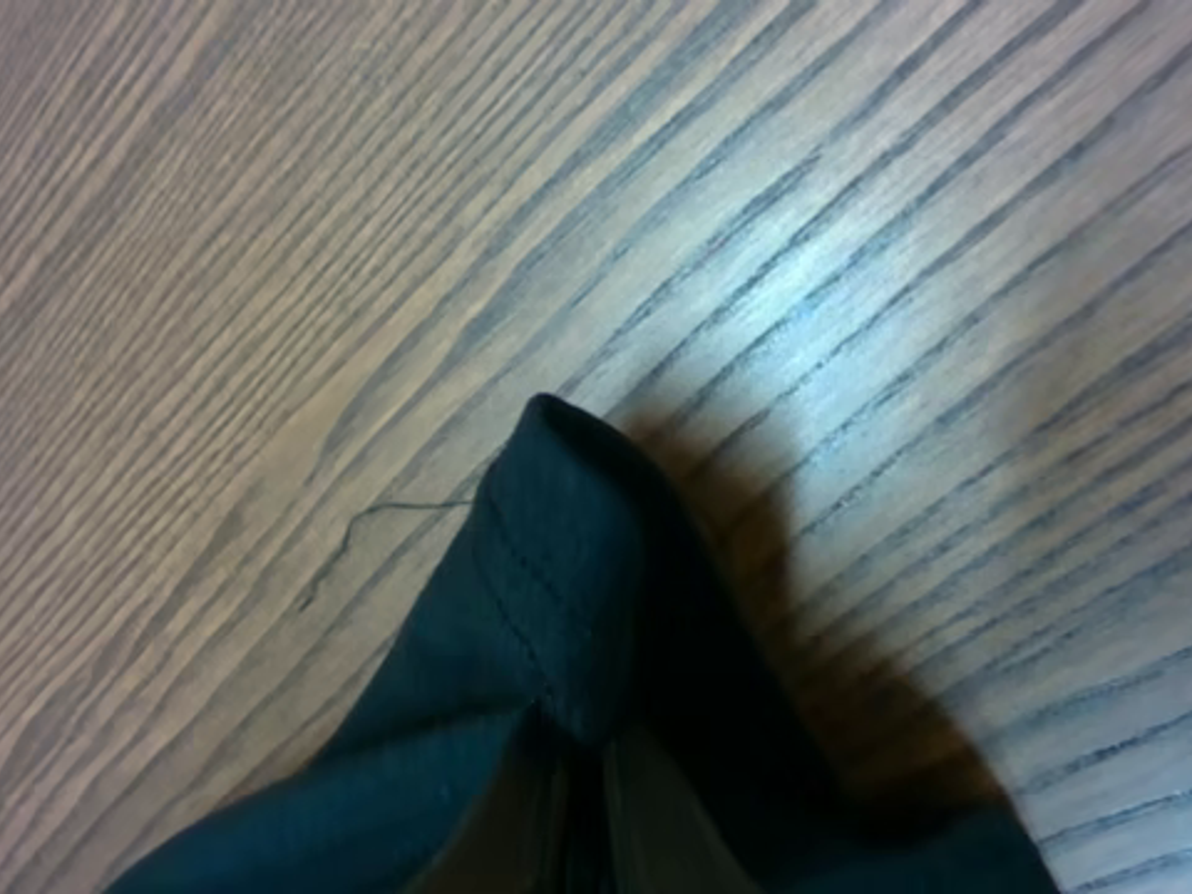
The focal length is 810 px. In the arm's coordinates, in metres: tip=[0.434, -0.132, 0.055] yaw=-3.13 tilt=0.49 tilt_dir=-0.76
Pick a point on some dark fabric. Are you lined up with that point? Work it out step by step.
Dark fabric: pixel (572, 634)
Spot straight below the gripper: (697, 607)
Offset right in the image ≈ -0.021 m
Offset up in the image ≈ -0.006 m
Image right, in the arm's axes = (cos(yaw), sin(yaw)) = (cos(-3.13), sin(-3.13)) = (-1.000, -0.012)
Image up, in the arm's axes = (-sin(yaw), cos(yaw)) = (0.012, -1.000)
Move = offset right * image right + offset up * image up = -0.021 * (-1.000, -0.012) + (-0.006) * (0.012, -1.000) = (0.021, 0.006) m
New position = tip + move = (0.434, -0.132) + (0.021, 0.006) = (0.455, -0.126) m
Distance to move = sqrt(0.021^2 + 0.006^2) = 0.022 m
Lined up (within 0.02 m)? 0.022 >= 0.02, so no
